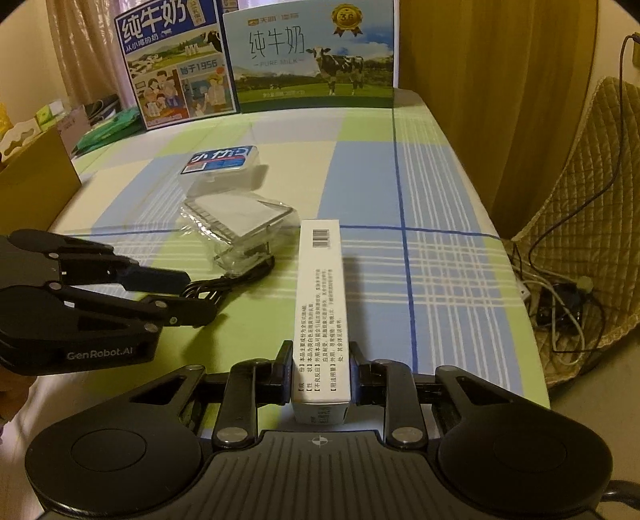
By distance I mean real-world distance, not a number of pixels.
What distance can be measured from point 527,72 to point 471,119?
196mm

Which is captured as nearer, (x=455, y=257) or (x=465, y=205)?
(x=455, y=257)

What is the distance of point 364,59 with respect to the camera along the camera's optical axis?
15.00 inches

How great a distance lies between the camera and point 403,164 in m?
0.32

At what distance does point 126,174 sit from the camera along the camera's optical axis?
0.38 metres

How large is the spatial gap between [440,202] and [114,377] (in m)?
0.32

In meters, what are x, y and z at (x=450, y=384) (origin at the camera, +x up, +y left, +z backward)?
(-0.031, -0.038, -0.076)

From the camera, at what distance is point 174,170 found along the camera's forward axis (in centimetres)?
36.0

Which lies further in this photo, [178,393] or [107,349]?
[107,349]

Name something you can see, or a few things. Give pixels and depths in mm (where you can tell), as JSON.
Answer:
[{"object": "cable", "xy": [232, 280]}, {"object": "cardboard box", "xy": [36, 172]}, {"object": "power strip", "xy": [560, 296], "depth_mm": 491}, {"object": "long white carton", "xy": [320, 288], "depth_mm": 146}, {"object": "checked tablecloth", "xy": [432, 256], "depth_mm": 224}]

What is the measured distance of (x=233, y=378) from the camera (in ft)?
0.28

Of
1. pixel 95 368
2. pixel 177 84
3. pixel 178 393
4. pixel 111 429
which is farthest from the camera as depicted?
pixel 177 84

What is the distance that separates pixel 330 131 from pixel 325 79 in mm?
126

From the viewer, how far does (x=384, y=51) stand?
36.4 centimetres

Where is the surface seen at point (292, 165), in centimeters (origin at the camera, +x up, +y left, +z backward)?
(12.9, 3.1, -33.0)

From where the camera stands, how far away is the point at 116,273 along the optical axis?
0.536ft

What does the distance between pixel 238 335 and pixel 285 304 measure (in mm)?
39

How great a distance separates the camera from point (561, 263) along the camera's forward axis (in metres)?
0.53
